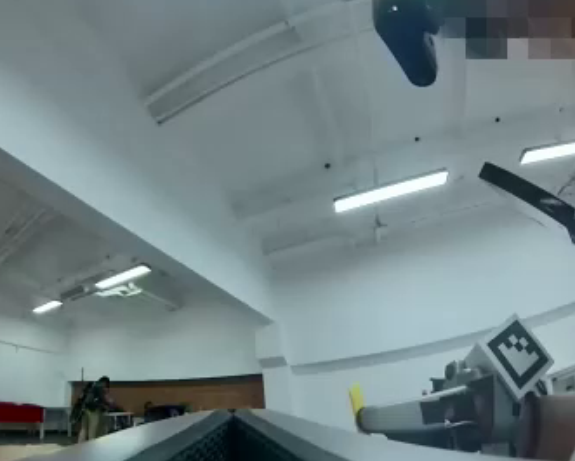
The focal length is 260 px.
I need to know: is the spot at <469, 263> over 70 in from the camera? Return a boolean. true
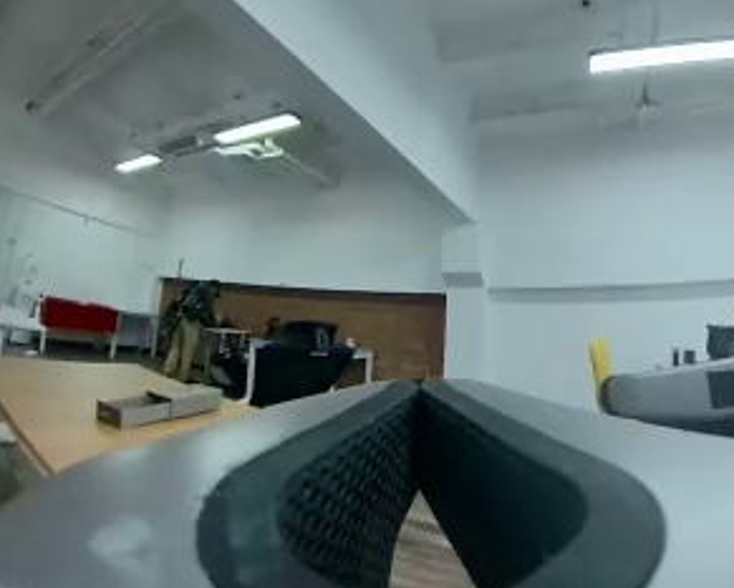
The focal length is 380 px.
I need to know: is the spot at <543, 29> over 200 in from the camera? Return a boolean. false
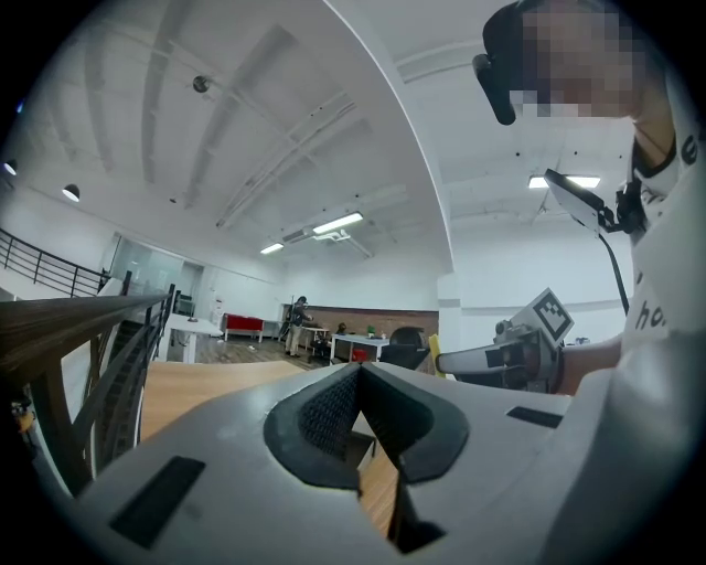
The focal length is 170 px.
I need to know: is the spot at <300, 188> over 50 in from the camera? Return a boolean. true
